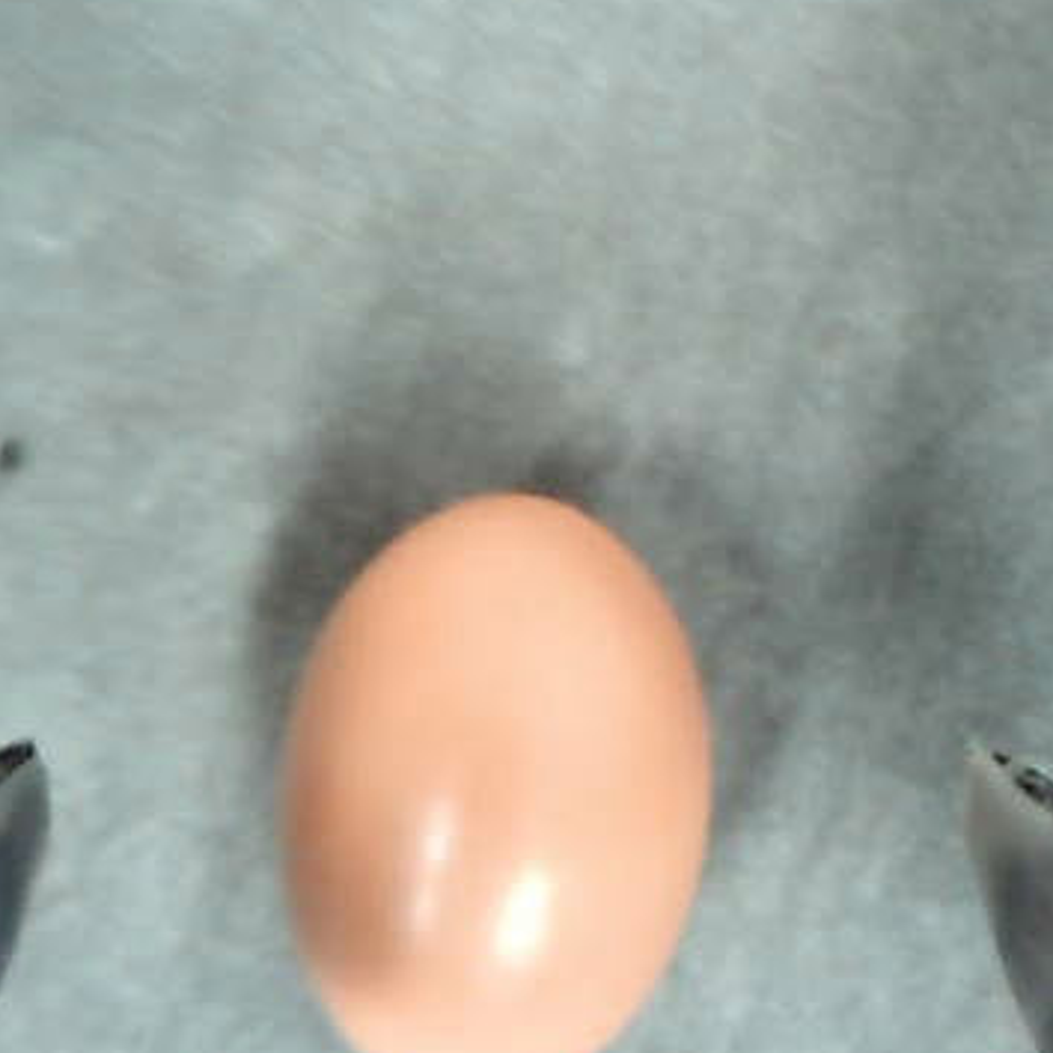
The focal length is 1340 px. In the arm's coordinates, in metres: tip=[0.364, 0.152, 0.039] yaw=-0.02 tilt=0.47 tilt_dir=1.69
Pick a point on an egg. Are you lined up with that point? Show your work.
Egg: at (498, 798)
Spot straight below the gripper: (534, 781)
Gap right in the picture ≈ -0.003 m
Gap up in the picture ≈ 0.000 m
Picture right, in the arm's axes = (cos(yaw), sin(yaw)) = (cos(-0.02), sin(-0.02)) = (1.000, -0.020)
Picture up, in the arm's axes = (-sin(yaw), cos(yaw)) = (0.020, 1.000)
Move = gap right × picture right + gap up × picture up = -0.003 × (1.000, -0.020) + 0.000 × (0.020, 1.000) = (-0.003, 0.000) m
New position = tip + move = (0.364, 0.152) + (-0.003, 0.000) = (0.361, 0.152) m
Length of the move = √((-0.003)² + 0.000²) = 0.003 m
Lined up (within 0.02 m)? 0.003 < 0.02, so yes
